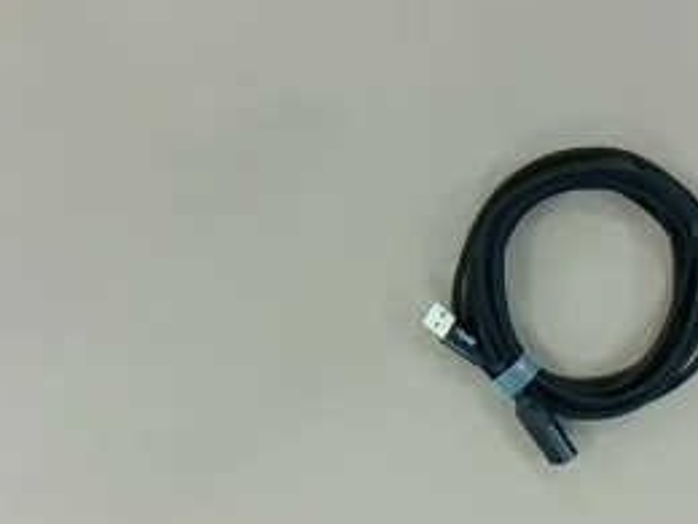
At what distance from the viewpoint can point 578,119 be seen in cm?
44.0

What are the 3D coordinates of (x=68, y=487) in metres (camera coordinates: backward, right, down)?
(-0.473, -0.145, 0.112)

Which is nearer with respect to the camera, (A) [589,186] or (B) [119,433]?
(A) [589,186]

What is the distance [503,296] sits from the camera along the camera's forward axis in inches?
16.76

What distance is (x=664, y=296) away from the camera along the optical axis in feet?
1.430

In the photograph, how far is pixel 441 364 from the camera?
449mm

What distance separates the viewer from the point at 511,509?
44.6 centimetres

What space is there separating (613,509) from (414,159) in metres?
0.191

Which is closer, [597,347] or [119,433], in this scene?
[597,347]

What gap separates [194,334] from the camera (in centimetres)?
46.3

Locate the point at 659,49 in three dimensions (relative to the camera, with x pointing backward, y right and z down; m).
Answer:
(-0.434, 0.144, -0.102)

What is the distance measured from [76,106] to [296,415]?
0.187 m

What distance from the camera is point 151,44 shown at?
464mm

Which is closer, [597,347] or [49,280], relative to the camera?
[597,347]

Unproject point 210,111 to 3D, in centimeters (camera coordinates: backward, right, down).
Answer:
(-46.1, -6.7, -7.2)

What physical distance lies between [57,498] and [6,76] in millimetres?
215

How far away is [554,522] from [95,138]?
11.45 inches

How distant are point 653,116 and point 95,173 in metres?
0.270

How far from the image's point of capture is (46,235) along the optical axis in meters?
0.472

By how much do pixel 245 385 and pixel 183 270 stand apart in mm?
63

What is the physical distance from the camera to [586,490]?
0.441 metres
